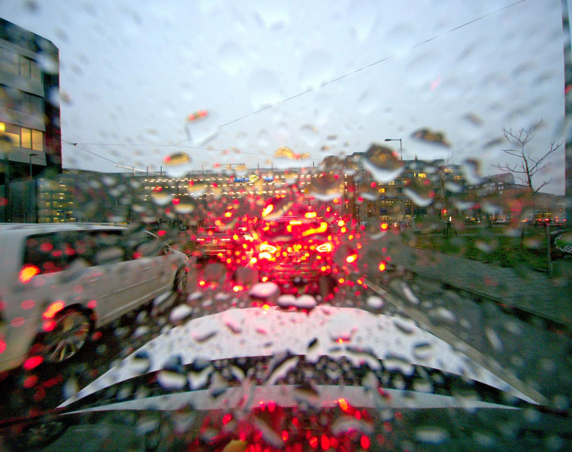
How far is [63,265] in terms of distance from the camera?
8.05 feet

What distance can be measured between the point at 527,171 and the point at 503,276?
601 centimetres

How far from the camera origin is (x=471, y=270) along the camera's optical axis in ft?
20.2

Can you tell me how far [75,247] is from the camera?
2609mm

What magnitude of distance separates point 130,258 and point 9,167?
27578 mm

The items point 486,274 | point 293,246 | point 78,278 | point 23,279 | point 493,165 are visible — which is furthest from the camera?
point 493,165

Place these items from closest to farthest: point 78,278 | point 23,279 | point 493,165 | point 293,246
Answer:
point 23,279 < point 78,278 < point 293,246 < point 493,165

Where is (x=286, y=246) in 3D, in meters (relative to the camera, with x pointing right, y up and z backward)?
(-0.07, -0.48, -4.84)

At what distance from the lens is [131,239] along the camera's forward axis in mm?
3511

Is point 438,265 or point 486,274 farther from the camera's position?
point 438,265

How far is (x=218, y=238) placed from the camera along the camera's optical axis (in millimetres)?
9964

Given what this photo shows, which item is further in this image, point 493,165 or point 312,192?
point 312,192

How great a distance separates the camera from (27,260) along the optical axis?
2078 mm

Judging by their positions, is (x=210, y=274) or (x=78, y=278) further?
(x=210, y=274)

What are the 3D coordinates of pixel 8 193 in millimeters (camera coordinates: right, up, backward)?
(-24861, 2698, -18930)

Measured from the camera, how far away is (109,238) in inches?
132

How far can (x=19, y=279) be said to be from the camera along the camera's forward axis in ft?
6.77

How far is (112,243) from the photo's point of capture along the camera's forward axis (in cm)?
325

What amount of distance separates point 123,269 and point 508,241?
17.4m

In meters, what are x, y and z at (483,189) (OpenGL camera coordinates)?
(29.28, 5.18, -32.33)

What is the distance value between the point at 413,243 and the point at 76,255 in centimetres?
1473

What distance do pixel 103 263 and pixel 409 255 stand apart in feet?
32.9

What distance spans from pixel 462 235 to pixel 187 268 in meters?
19.9
